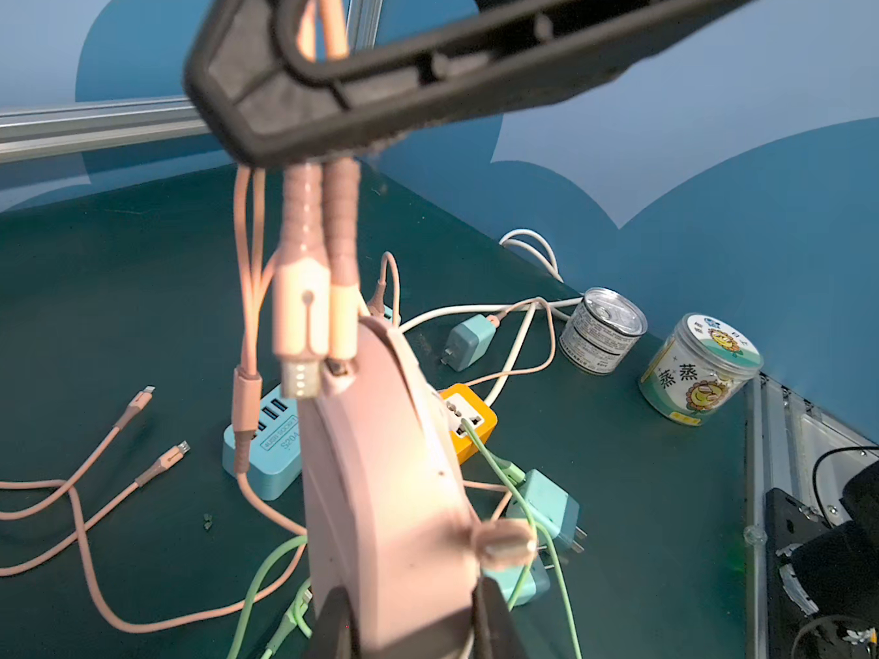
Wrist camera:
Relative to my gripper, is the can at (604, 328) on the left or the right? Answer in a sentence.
With respect to the fingers, the can at (604, 328) is located on the right.
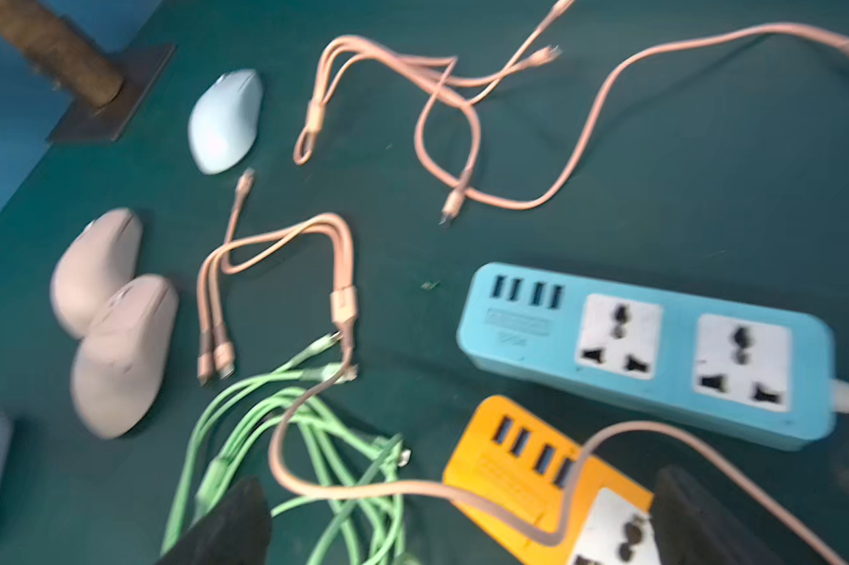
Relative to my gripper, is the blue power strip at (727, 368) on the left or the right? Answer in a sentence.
With respect to the fingers, the blue power strip at (727, 368) is located on the right.
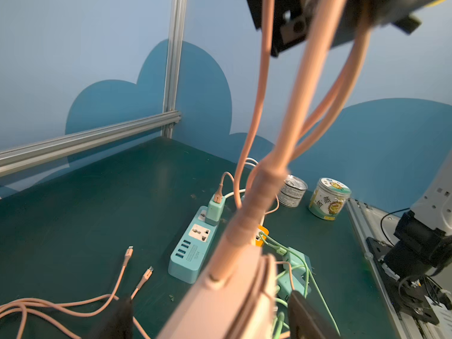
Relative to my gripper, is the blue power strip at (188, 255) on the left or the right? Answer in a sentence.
With respect to the fingers, the blue power strip at (188, 255) is located on the left.
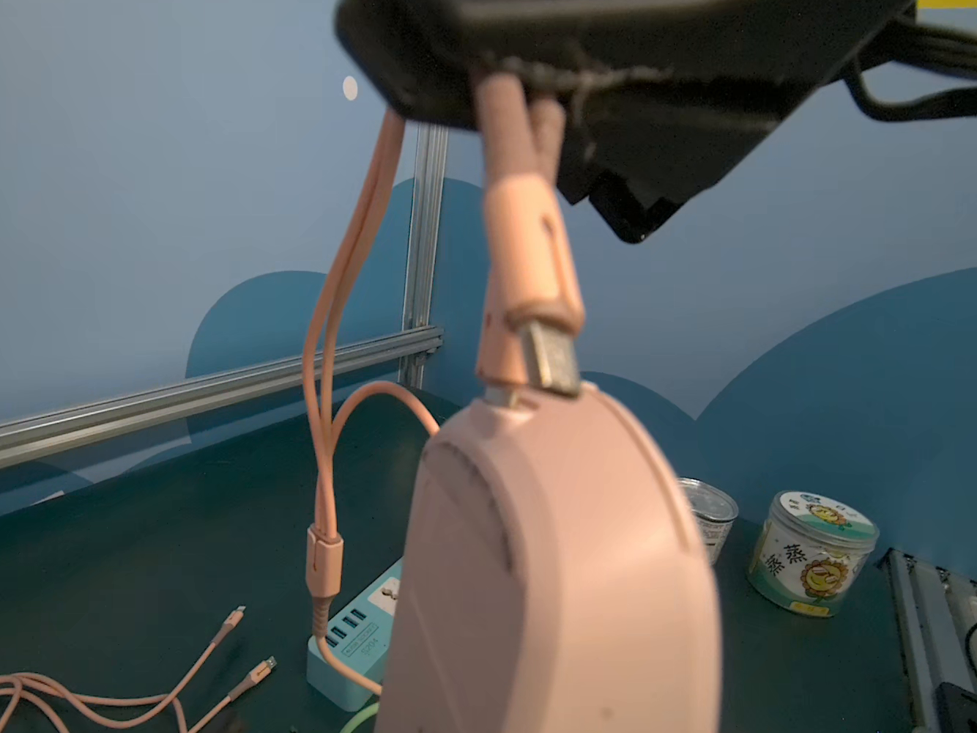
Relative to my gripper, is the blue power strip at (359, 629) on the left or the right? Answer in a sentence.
With respect to the fingers, the blue power strip at (359, 629) is located on the left.
